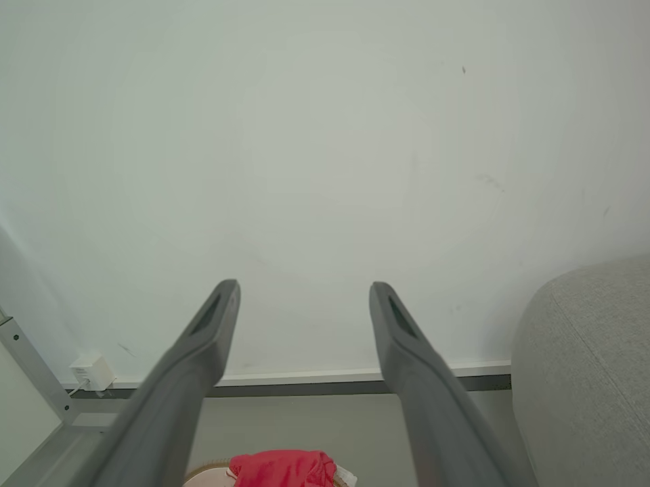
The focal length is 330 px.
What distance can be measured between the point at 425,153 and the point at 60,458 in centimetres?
111.5

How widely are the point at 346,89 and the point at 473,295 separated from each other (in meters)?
0.42

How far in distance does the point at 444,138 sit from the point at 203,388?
527mm

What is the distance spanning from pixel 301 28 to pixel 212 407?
849mm

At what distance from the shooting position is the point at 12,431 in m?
0.66

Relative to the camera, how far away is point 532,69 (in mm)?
468

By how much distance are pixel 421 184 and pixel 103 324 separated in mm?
851

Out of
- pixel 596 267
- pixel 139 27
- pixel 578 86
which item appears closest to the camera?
pixel 596 267

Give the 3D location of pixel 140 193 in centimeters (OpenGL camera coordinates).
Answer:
(-37.3, 10.1, -65.5)

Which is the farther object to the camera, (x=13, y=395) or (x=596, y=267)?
(x=13, y=395)

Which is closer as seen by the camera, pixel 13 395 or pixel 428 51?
pixel 428 51

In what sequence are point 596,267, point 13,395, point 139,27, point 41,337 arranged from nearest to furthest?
1. point 596,267
2. point 139,27
3. point 13,395
4. point 41,337

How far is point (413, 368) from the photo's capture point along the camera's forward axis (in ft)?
0.26

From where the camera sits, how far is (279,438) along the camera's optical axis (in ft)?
2.23

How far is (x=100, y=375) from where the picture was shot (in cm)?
86.5

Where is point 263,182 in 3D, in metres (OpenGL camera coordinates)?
(-0.112, 0.109, -0.600)

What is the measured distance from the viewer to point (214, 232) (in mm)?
658

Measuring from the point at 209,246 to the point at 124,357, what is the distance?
1.603 feet

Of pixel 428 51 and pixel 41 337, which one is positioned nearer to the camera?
pixel 428 51

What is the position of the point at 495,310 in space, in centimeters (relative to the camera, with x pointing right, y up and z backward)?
(31.4, -12.3, -61.4)

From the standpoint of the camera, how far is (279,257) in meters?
0.65

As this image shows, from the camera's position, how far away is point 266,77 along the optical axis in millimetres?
532

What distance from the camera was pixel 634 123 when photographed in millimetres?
468
